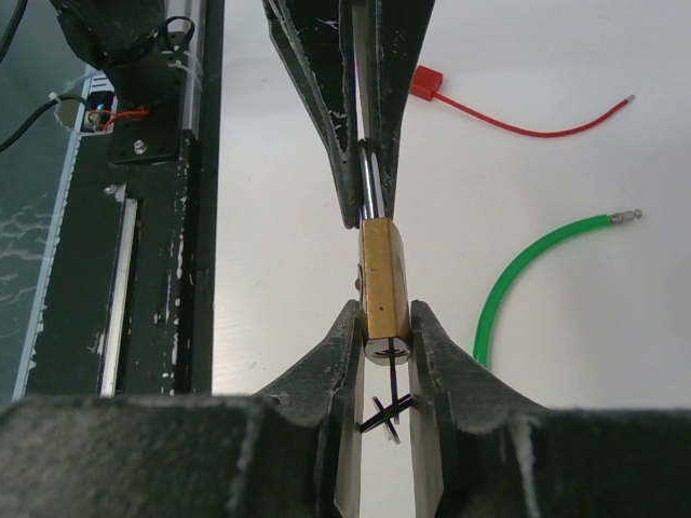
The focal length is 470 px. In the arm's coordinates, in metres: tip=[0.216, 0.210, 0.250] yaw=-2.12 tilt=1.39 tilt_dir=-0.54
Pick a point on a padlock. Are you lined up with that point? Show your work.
Padlock: pixel (384, 286)
Where the gripper would land if lowered straight down: (389, 311)
Error right in the image ≈ 0.000 m
Error up in the image ≈ -0.008 m, ignoring height (the point only appears above the landing spot because of the viewpoint)
Image right, in the arm's axes = (cos(yaw), sin(yaw)) = (cos(-2.12), sin(-2.12)) = (-0.522, -0.853)
Image up, in the arm's axes = (-sin(yaw), cos(yaw)) = (0.853, -0.522)
Move = error right × image right + error up × image up = 0.000 × (-0.522, -0.853) + (-0.008) × (0.853, -0.522) = (-0.007, 0.004) m
Target = tip + move = (0.216, 0.210) + (-0.007, 0.004) = (0.209, 0.214) m
Distance to move = √((-0.007)² + 0.004²) = 0.008 m
Lined up (within 0.02 m)? 0.008 < 0.02, so yes
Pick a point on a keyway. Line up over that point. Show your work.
Keyway: pixel (388, 349)
Where the gripper would land if lowered straight down: (389, 311)
Error right in the image ≈ 0.001 m
Error up in the image ≈ -0.023 m
Image right, in the arm's axes = (cos(yaw), sin(yaw)) = (cos(-2.12), sin(-2.12)) = (-0.522, -0.853)
Image up, in the arm's axes = (-sin(yaw), cos(yaw)) = (0.853, -0.522)
Move = error right × image right + error up × image up = 0.001 × (-0.522, -0.853) + (-0.023) × (0.853, -0.522) = (-0.020, 0.011) m
Target = tip + move = (0.216, 0.210) + (-0.020, 0.011) = (0.196, 0.221) m
Distance to move = √((-0.020)² + 0.011²) = 0.023 m
Lined up already (within 0.02 m)? 0.023 ≥ 0.02, so no
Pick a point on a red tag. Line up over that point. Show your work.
Red tag: pixel (427, 82)
Where the gripper would land if lowered straight down: (389, 311)
Error right in the image ≈ 0.032 m
Error up in the image ≈ 0.367 m
Image right, in the arm's axes = (cos(yaw), sin(yaw)) = (cos(-2.12), sin(-2.12)) = (-0.522, -0.853)
Image up, in the arm's axes = (-sin(yaw), cos(yaw)) = (0.853, -0.522)
Move = error right × image right + error up × image up = 0.032 × (-0.522, -0.853) + 0.367 × (0.853, -0.522) = (0.296, -0.219) m
Target = tip + move = (0.216, 0.210) + (0.296, -0.219) = (0.512, -0.009) m
Distance to move = √(0.296² + (-0.219)²) = 0.368 m
Lined up already (within 0.02 m)? 0.368 ≥ 0.02, so no
